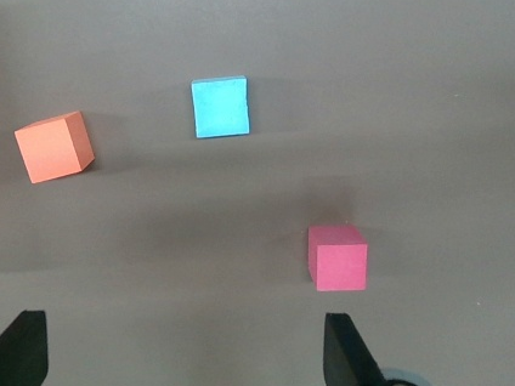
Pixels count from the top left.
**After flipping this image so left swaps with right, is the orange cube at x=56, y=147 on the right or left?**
Right.

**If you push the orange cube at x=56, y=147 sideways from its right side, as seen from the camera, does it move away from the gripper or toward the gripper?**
Away from the gripper.

